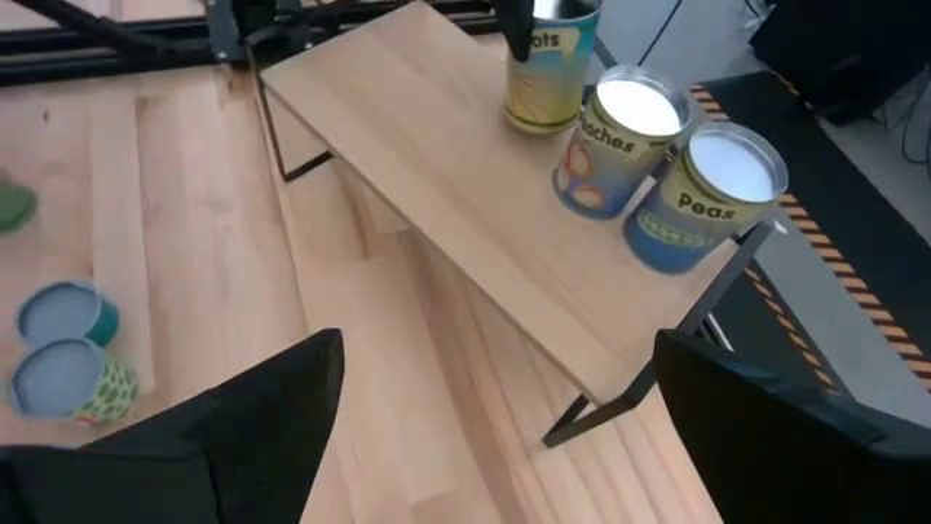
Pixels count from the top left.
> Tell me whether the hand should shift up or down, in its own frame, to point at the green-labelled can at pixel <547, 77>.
up
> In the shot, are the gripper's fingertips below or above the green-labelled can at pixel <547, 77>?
below
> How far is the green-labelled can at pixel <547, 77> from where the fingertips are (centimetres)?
31.1
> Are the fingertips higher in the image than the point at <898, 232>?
no
